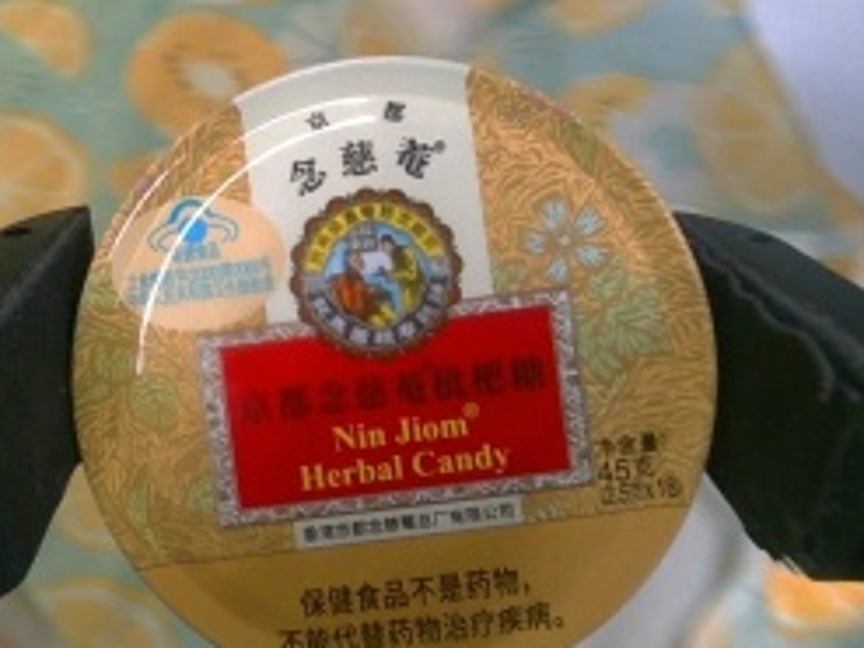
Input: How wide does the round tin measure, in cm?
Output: 6 centimeters
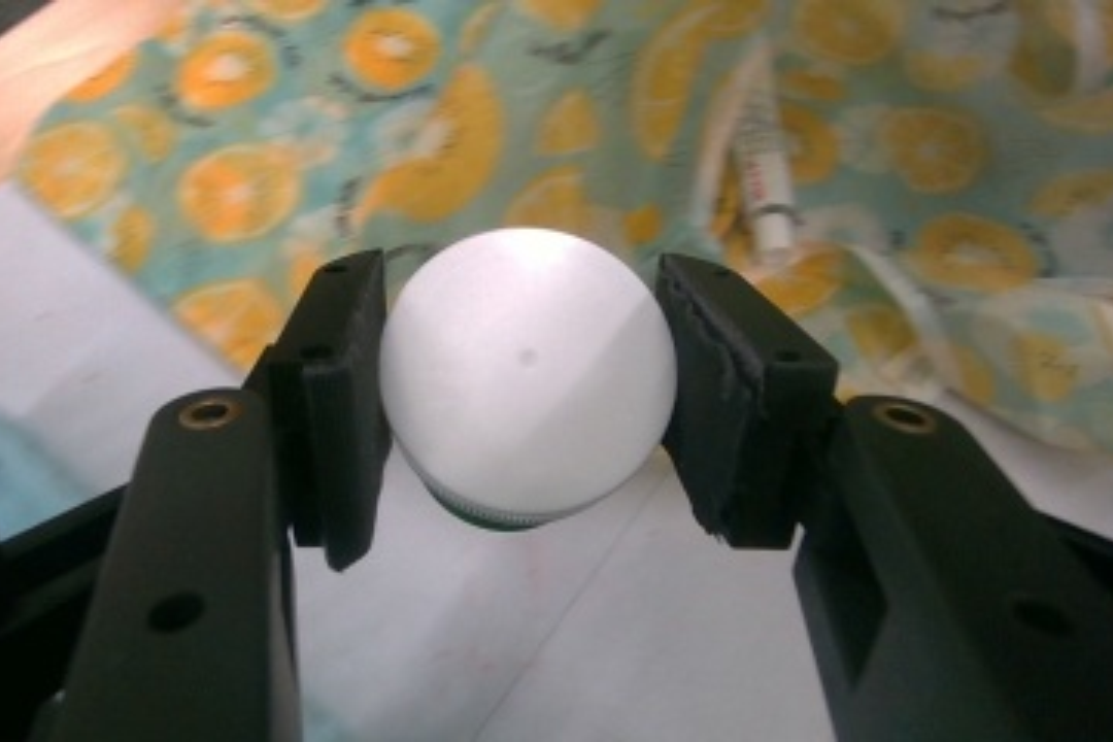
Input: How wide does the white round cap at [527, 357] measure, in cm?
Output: 4 centimeters
